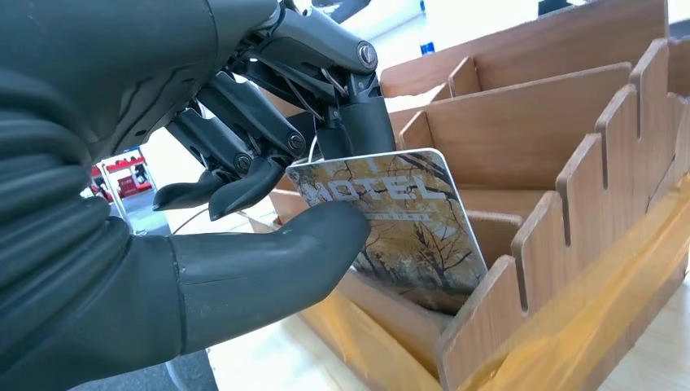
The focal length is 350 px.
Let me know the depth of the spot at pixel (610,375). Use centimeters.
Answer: 13.3 cm, roughly.
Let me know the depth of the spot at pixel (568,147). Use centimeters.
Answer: 15.1 cm, roughly.
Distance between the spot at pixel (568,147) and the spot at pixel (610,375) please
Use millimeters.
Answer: About 92 mm apart.
